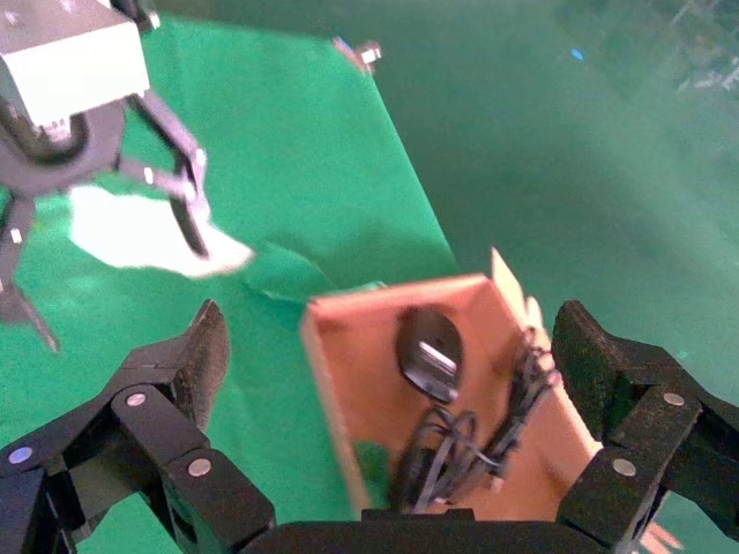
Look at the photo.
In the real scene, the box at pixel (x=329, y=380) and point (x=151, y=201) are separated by 10 inches, point to point.
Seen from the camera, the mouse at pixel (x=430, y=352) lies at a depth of 16 inches.
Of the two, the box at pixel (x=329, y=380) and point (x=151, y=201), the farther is point (x=151, y=201).
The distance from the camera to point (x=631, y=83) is 118 inches.
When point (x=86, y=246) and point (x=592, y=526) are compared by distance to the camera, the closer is point (x=592, y=526).
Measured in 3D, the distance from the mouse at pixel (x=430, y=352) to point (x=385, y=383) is 2 inches.
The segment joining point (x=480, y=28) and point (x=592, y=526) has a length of 123 inches.
